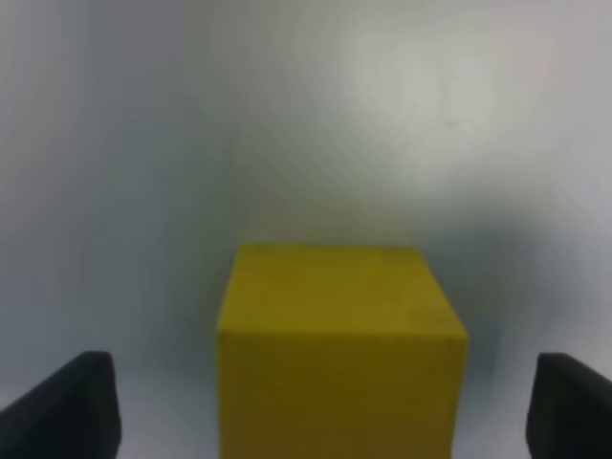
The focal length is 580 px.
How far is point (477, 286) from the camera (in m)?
0.132
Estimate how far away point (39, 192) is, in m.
0.120
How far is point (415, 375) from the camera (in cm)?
9.8
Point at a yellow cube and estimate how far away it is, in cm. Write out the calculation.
Pixel: (339, 349)
Edges: (217, 351), (466, 351)
Apparent size = 466 - 217 = 249 px
True size ≈ 4.1 cm
Depth = focal length × true size / apparent size = 580 × 4.1 / 249 = 9.6 cm
